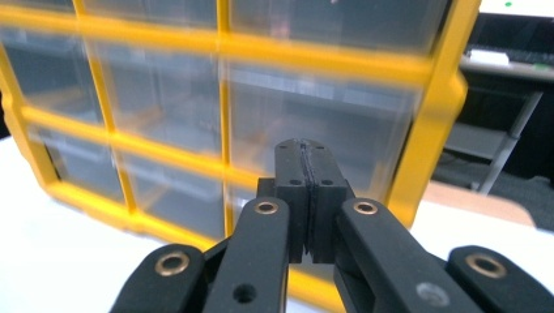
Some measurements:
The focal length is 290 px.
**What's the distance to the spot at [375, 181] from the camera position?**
About 18.1 cm

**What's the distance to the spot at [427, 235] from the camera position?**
About 33.6 cm

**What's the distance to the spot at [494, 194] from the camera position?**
About 151.8 cm

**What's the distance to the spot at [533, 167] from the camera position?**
About 158.9 cm

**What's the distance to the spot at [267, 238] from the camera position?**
About 6.2 cm

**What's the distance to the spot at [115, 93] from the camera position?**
About 23.5 cm

